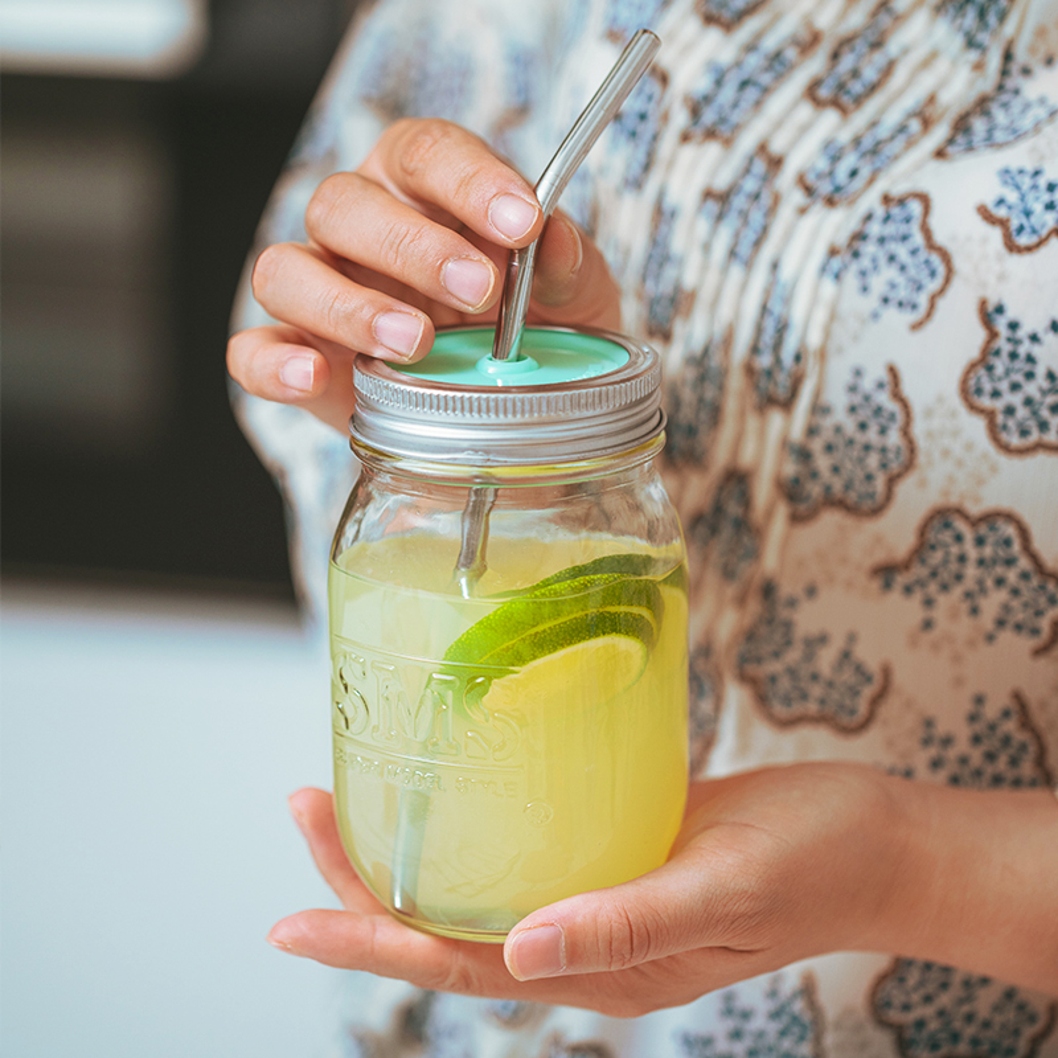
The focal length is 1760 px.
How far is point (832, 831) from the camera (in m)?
0.44
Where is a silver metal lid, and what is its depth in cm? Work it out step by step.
Location: (511, 406)
Edge pixels: (355, 414), (659, 396)
Span in pixels = √((659 − 355)² + (414 − 396)²) = 305 px
Real span ≈ 6.8 cm
Depth = focal length × real span / span in pixels = 1760 × 6.8 / 305 = 39.2 cm
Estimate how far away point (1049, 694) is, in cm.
51.2
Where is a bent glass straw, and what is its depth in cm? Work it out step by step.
Location: (509, 347)
Edge pixels: (397, 909), (642, 29)
Span in pixels = √((642 − 397)² + (909 − 29)²) = 913 px
Real span ≈ 20.8 cm
Depth = focal length × real span / span in pixels = 1760 × 20.8 / 913 = 40.1 cm
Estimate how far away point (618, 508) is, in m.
0.42
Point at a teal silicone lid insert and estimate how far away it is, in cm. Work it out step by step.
Location: (525, 372)
Edge pixels: (390, 364), (626, 356)
Span in pixels = √((626 − 390)² + (364 − 356)²) = 236 px
Real span ≈ 5.6 cm
Depth = focal length × real span / span in pixels = 1760 × 5.6 / 236 = 41.8 cm
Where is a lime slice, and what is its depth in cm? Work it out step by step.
Location: (561, 620)
Edge pixels: (445, 652), (659, 597)
Span in pixels = √((659 − 445)² + (652 − 597)²) = 221 px
Real span ≈ 4.9 cm
Depth = focal length × real span / span in pixels = 1760 × 4.9 / 221 = 39.0 cm
